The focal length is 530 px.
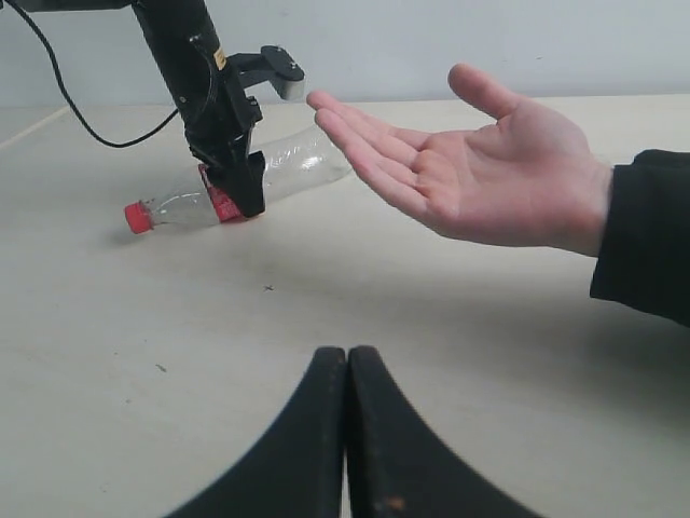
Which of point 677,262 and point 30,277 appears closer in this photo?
point 677,262

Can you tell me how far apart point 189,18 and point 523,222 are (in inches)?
11.55

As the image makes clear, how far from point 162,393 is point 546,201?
298 mm

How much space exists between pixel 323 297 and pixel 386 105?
0.38 m

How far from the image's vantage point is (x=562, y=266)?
416 mm

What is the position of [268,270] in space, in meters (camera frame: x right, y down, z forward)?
(-0.068, 0.029, 0.487)

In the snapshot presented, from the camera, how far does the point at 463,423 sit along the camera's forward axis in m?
0.33

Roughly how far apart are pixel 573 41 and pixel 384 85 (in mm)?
242

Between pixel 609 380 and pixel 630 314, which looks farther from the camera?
pixel 630 314

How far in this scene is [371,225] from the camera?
513mm

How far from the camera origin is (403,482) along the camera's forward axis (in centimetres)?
6.8

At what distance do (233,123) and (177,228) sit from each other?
16.9 centimetres

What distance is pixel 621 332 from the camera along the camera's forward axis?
1.167 feet

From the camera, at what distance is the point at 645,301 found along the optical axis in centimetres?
28.0

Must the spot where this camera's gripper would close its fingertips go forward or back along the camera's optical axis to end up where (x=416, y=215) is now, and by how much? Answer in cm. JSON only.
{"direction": "forward", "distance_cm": 19.3}

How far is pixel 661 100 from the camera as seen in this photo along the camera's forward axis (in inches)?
23.19

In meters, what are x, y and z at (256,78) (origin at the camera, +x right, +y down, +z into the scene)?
(-0.078, -0.143, 0.476)

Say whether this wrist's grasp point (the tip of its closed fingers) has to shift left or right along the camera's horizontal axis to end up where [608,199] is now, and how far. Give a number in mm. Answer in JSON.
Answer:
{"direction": "right", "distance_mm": 135}

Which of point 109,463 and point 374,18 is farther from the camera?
point 374,18

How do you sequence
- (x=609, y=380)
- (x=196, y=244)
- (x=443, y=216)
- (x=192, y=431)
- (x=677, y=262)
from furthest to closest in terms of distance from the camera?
(x=196, y=244)
(x=192, y=431)
(x=609, y=380)
(x=443, y=216)
(x=677, y=262)

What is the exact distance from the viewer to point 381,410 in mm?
88

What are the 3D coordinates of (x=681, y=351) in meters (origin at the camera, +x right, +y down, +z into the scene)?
(0.212, 0.070, 0.336)

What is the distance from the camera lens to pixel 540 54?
2.069ft

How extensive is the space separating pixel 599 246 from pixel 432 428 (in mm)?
146

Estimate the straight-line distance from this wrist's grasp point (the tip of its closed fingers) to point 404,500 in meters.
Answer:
0.06

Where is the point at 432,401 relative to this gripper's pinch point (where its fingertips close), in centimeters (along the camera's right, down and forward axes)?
(5.6, 7.1, 22.2)

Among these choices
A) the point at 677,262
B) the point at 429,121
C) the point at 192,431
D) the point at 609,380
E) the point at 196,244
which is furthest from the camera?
the point at 429,121
